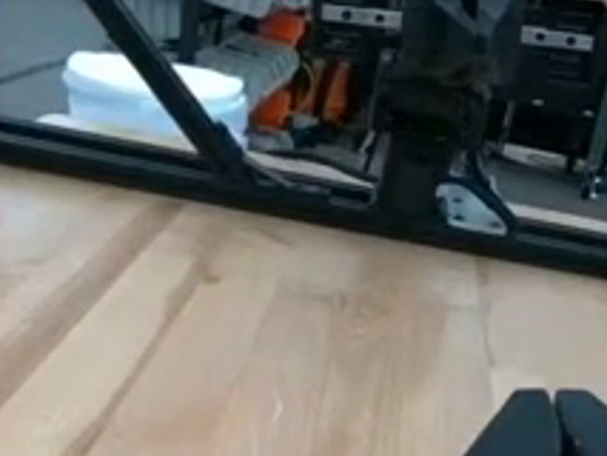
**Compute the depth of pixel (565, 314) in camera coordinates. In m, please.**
0.654m.

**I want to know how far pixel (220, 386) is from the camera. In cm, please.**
About 48.6cm.

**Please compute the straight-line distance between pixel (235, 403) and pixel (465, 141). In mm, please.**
roughly 360mm

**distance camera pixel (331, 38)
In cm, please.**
About 61.0cm.

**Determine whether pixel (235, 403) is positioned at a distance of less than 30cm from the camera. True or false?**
false

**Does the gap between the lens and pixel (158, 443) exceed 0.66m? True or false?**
false

